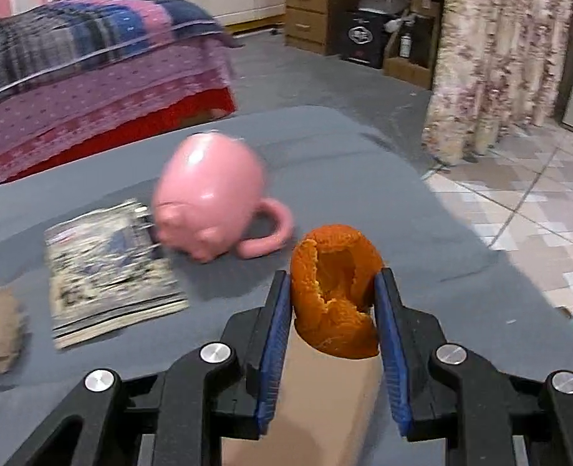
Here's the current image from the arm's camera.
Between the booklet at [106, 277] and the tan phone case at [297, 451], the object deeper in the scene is the booklet.
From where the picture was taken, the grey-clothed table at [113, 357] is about 22 centimeters away.
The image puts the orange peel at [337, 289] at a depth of 11 centimeters.
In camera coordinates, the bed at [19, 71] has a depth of 80 centimeters.
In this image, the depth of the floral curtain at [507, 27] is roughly 89 centimeters.
